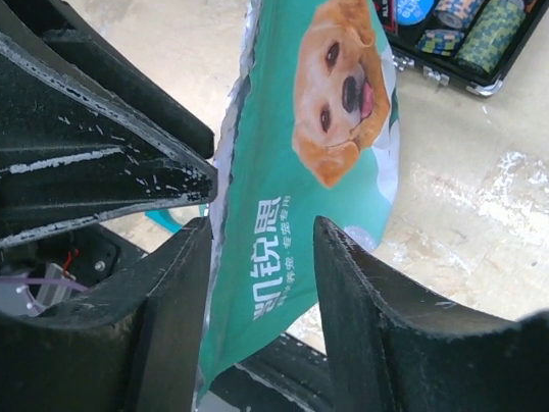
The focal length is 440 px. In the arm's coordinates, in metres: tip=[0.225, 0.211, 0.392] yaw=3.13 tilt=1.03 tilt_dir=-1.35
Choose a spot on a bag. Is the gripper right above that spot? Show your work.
Bag: pixel (307, 152)
Where the gripper would land: (381, 252)
Error right in the picture ≈ -0.007 m
Error up in the picture ≈ 0.054 m
Picture right, in the arm's axes = (cos(yaw), sin(yaw)) = (cos(3.13), sin(3.13)) = (-1.000, 0.012)
Picture up, in the arm's axes = (-sin(yaw), cos(yaw)) = (-0.012, -1.000)
Move = error right · picture right + error up · picture up = -0.007 · (-1.000, 0.012) + 0.054 · (-0.012, -1.000) = (0.006, -0.054) m
Target = tip + move = (0.225, 0.211) + (0.006, -0.054) = (0.231, 0.157) m
Length of the move = √(0.006² + (-0.054)²) = 0.054 m
Lined up (within 0.02 m)? 0.054 ≥ 0.02, so no
